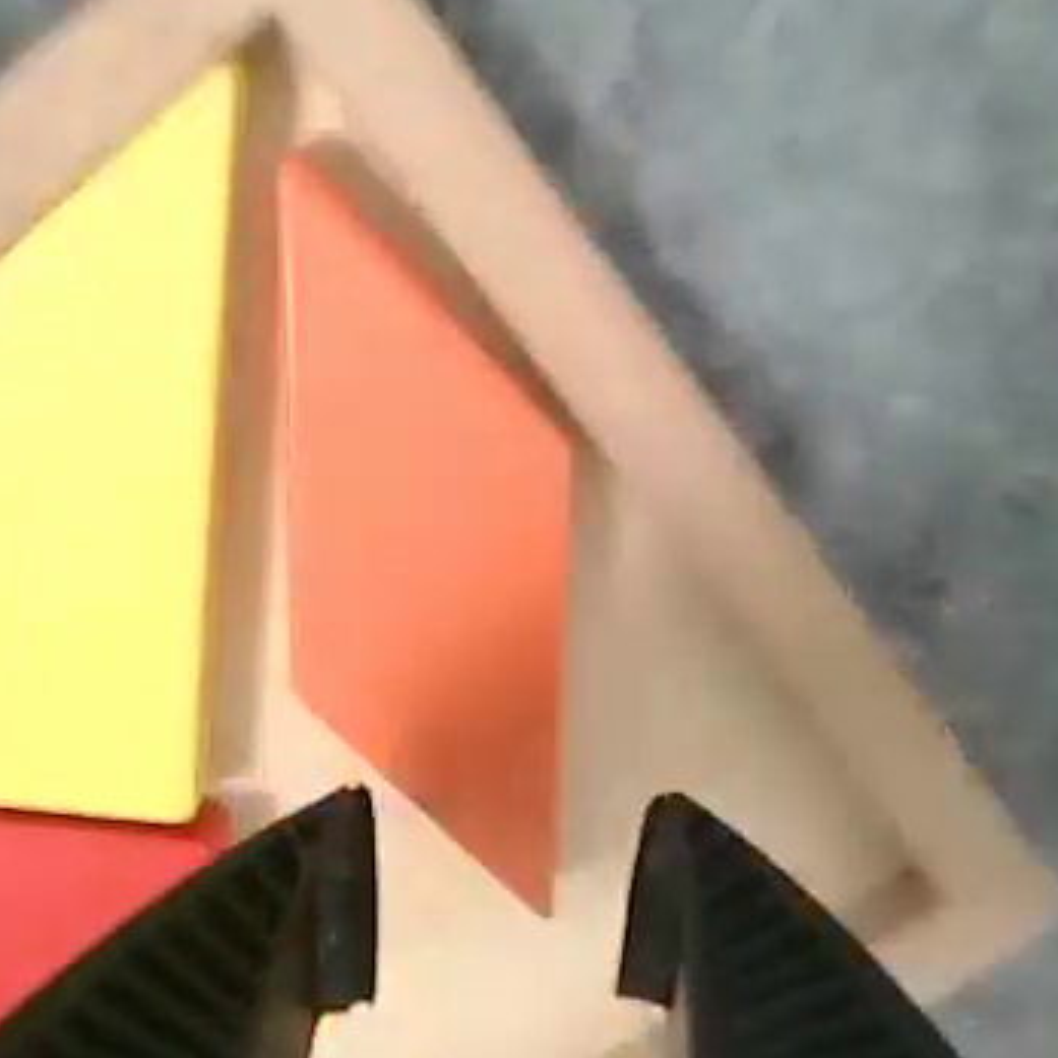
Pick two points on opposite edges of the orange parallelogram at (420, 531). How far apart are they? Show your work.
Physical span ≈ 2.6 cm
Opposite edges: (288, 533), (571, 530)
Apparent span = sqrt((571 - 288)^2 + (533 - 530)^2) = 283 px
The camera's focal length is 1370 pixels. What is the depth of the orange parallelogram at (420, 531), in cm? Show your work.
Distance = focal length * physical span / apparent span = 1370 * 2.6 / 283 = 12.6 cm
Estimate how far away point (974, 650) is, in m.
0.137
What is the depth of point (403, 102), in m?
0.113
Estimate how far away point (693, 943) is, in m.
0.107
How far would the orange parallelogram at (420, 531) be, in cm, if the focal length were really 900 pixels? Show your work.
Distance = focal length * physical span / apparent span = 900 * 2.6 / 283 = 8.3 cm
